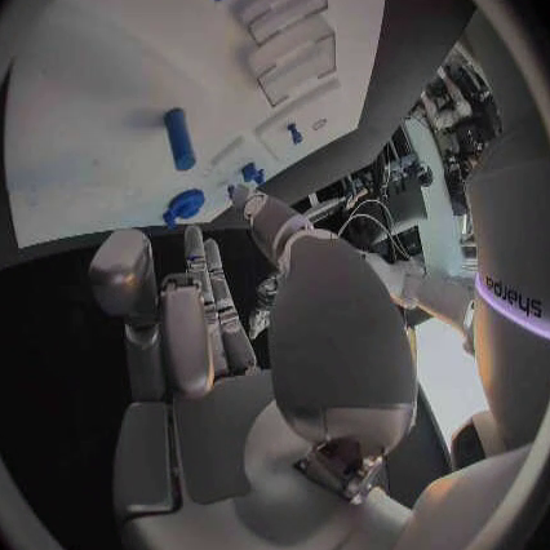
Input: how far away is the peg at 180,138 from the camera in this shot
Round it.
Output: 0.10 m
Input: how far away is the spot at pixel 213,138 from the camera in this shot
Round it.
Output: 0.16 m
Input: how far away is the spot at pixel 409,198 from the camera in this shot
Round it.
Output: 1.30 m
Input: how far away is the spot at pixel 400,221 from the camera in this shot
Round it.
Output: 1.38 m
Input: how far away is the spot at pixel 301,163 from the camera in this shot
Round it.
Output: 0.36 m
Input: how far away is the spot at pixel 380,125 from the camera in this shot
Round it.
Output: 0.31 m
